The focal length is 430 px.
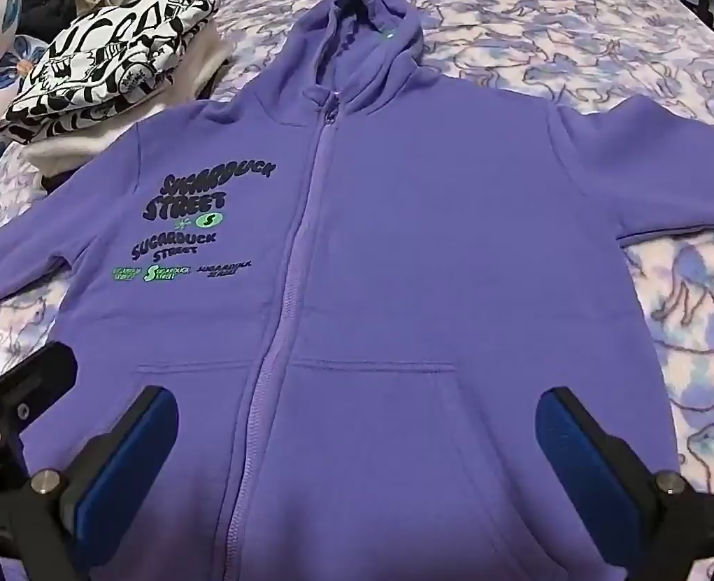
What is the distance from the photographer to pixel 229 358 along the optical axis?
287 millimetres

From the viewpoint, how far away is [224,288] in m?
0.329

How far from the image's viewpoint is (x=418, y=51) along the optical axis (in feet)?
1.560

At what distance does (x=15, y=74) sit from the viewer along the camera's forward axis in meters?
0.672

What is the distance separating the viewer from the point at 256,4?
0.747 meters

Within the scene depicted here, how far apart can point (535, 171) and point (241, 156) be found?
0.984 ft

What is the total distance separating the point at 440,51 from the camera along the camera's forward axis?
0.506 metres

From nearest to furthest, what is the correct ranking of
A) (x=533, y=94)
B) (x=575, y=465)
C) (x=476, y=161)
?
1. (x=575, y=465)
2. (x=476, y=161)
3. (x=533, y=94)

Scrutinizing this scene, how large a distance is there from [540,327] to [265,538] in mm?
209

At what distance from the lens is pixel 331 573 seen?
185mm

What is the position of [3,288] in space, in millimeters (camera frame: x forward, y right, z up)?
(381, -420, -4)

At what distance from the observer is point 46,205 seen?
0.446 meters

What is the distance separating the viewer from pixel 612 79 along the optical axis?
1.394 feet

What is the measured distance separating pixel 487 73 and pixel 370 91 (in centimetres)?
15.7

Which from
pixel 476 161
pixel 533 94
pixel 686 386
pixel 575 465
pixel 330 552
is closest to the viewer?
pixel 575 465

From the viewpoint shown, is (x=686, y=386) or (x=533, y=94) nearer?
(x=686, y=386)

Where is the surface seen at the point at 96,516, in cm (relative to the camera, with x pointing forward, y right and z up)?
(6.3, -5.0, -4.5)

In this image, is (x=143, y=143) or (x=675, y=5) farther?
(x=675, y=5)

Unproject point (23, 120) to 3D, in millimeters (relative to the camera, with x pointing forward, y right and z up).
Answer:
(423, -463, 227)

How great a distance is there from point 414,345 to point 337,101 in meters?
0.320

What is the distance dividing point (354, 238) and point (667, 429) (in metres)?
0.262

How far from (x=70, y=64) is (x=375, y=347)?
57.3 centimetres
